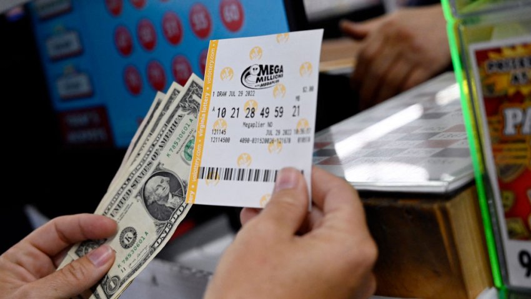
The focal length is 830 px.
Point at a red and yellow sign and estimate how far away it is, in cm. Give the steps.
Location: (508, 127)
Opposite edges: (503, 46), (518, 238)
Span in pixels = √((518 - 503)² + (238 - 46)²) = 193 px
True span ≈ 16.0 cm
Distance from the camera = focal length · true span / span in pixels = 830 · 16.0 / 193 = 68.8 cm
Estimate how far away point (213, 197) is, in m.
0.80
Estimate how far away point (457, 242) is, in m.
0.73
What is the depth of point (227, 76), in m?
0.82
